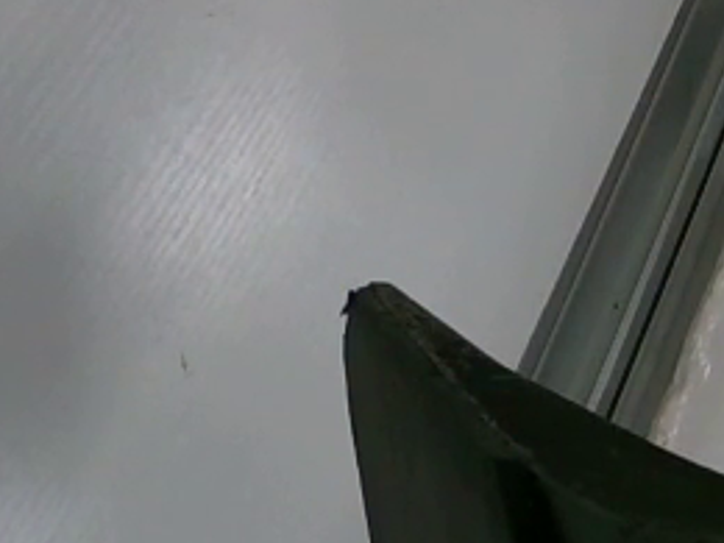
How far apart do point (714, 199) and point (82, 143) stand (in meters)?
0.267

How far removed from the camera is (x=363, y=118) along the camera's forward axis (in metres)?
0.342

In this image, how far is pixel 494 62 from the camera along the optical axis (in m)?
0.375

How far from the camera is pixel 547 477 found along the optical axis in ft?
0.276

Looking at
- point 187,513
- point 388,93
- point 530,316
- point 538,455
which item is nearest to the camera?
point 538,455

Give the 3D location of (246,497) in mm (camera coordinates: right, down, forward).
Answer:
(-34, 64, 319)

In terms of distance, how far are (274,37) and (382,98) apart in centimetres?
4.3

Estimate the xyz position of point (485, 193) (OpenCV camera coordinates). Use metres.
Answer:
(0.040, -0.026, 0.373)

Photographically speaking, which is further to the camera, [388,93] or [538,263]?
[538,263]

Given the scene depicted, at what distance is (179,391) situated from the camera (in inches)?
11.97

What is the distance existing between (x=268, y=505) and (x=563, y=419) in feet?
0.768

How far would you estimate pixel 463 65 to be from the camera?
367 mm

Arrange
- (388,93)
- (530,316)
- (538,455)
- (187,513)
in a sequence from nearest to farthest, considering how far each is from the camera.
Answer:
(538,455) < (187,513) < (388,93) < (530,316)

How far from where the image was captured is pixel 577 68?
399mm

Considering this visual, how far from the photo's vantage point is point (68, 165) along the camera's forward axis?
28.2 centimetres

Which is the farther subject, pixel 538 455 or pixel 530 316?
pixel 530 316

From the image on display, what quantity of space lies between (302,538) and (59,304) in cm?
10.4

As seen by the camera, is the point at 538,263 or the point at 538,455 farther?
the point at 538,263

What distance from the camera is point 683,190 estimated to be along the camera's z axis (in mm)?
439

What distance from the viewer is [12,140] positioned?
0.272 m

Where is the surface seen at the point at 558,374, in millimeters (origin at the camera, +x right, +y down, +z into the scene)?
(65, 34, 396)

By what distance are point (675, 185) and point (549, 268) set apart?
7.4cm

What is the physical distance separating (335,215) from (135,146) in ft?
0.231
